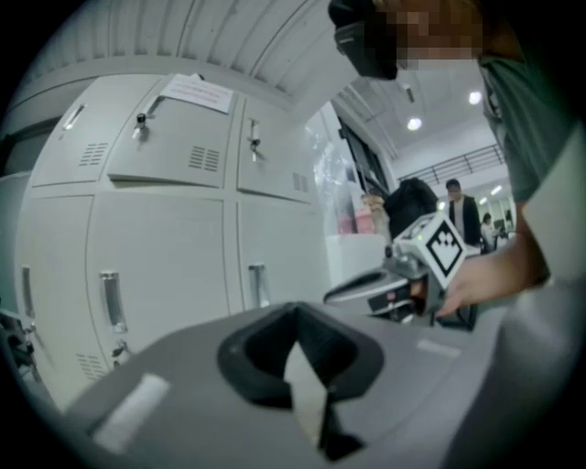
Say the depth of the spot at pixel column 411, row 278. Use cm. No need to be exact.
13 cm.
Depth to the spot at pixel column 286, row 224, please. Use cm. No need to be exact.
37 cm.
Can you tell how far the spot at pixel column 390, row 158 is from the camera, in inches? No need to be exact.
182 in.
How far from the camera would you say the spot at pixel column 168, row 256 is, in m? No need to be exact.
0.20 m.
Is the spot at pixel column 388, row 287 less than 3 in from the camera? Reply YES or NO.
NO.
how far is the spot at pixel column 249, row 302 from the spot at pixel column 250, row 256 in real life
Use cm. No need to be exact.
10 cm.
